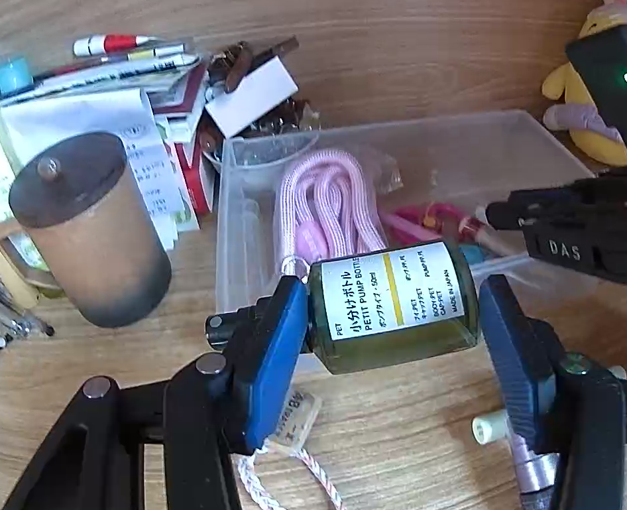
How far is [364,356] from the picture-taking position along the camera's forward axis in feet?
0.40

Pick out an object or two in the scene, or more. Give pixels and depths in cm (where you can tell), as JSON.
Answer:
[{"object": "small tube", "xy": [521, 457], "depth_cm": 16.3}, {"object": "brown lidded cup", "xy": [91, 232], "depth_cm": 21.8}, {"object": "dark green pump bottle", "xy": [392, 312], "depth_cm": 11.9}, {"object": "clear plastic bin", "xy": [396, 146]}]

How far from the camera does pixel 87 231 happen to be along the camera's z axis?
216mm

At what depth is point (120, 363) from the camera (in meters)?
0.26

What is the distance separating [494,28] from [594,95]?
12.03 inches

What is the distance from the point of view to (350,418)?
225 millimetres

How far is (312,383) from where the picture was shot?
24.3cm

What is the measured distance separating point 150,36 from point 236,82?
0.399 feet

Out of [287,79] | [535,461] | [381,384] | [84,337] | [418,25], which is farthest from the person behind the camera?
[418,25]

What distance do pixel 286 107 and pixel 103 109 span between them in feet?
0.57

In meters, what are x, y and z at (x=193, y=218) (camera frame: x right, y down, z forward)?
(-0.104, -0.028, 0.339)

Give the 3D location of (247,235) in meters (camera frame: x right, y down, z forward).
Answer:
(-0.051, -0.014, 0.310)

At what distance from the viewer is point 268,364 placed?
0.09 m

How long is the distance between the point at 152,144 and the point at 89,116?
5.6 centimetres

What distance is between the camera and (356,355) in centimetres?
12.2

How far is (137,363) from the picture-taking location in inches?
10.23

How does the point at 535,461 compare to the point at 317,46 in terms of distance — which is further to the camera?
the point at 317,46

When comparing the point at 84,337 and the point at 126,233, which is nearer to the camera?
the point at 126,233
